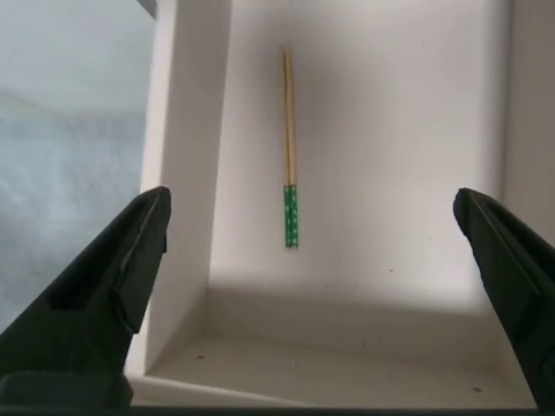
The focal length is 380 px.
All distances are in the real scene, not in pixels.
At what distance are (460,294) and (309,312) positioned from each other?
164 millimetres

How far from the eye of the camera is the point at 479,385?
350 millimetres

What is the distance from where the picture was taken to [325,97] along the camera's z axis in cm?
43.1

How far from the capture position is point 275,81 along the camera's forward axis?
0.444 metres

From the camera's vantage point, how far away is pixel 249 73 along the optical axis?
0.448 meters

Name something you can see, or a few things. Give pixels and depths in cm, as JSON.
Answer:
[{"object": "drawer", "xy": [191, 138], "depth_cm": 38.3}, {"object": "chopsticks", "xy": [289, 150], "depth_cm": 43.9}]

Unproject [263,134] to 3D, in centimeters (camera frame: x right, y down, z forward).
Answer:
(-1.7, -8.7, 44.7)

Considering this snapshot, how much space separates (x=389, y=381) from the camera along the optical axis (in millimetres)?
344

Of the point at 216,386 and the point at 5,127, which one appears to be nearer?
the point at 216,386

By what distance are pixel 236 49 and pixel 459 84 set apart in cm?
25.7

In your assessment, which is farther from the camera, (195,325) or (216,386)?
(195,325)

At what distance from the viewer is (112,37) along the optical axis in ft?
1.289

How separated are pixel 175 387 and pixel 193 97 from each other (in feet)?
0.879

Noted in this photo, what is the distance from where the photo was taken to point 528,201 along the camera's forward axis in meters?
0.323

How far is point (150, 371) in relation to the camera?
13.00 inches

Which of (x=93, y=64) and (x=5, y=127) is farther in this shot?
(x=5, y=127)

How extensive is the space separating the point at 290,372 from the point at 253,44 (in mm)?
363

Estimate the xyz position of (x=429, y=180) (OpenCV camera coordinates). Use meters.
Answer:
(0.165, -0.029, 0.405)
